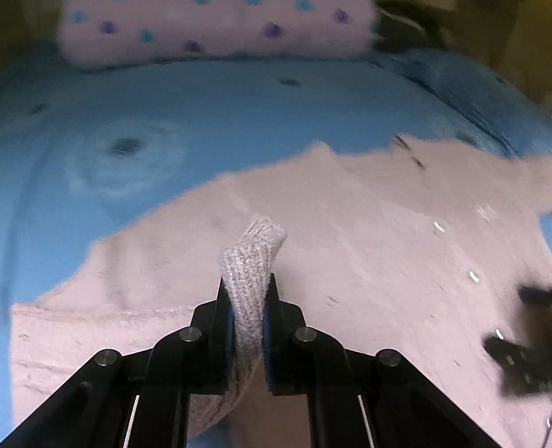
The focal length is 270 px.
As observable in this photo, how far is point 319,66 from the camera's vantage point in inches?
23.16

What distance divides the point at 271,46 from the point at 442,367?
0.671m

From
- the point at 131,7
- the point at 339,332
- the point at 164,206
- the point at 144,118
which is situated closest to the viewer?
the point at 339,332

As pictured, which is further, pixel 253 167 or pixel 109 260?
pixel 253 167

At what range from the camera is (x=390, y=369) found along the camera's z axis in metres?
0.066

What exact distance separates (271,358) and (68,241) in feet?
0.695

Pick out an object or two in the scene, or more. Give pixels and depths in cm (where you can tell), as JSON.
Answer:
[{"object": "cardigan", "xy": [381, 233], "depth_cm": 22.0}, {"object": "ribbed sleeve cuff", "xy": [254, 251]}, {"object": "pillow", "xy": [212, 6], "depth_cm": 46.0}]

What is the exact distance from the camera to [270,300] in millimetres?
103

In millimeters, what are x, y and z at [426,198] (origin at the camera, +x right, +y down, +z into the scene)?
(160, -24, 259)

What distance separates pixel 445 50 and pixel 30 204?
40.63 inches

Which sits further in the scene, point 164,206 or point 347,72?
point 347,72

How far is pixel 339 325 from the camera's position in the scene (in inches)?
6.40

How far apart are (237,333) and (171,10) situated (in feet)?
2.168

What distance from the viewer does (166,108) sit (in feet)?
1.207

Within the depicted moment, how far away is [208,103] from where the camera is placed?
1.265ft

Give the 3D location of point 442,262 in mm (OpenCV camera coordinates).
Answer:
(143, 34, 202)

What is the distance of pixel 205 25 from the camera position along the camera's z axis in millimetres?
486

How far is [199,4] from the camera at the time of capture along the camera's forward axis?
1.482 ft
